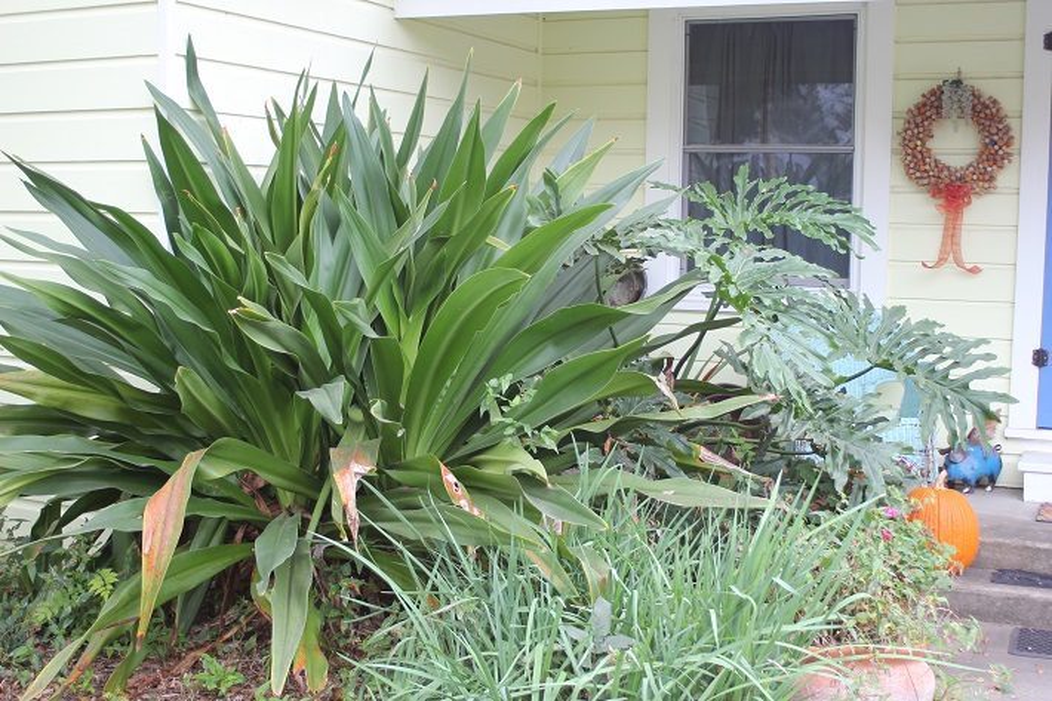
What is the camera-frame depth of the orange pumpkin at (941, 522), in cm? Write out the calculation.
Edge pixels: (913, 488), (973, 562)
Physical size parallel to the image plane: about 36.7 cm
Size in the image = sqrt((973 - 913)^2 + (562 - 488)^2) = 95 px
Focal length: about 1200 px
Distance from the camera = focal length * physical size / size in the image = 1200 * 36.7 / 95 = 463.6 cm
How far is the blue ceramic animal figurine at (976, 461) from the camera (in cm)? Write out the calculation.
Edge pixels: (972, 429), (972, 492)
Physical size parallel to the image plane: about 28.8 cm
Size in the image = 492 - 429 = 63 px
Distance from the camera = focal length * physical size / size in the image = 1200 * 28.8 / 63 = 548.6 cm
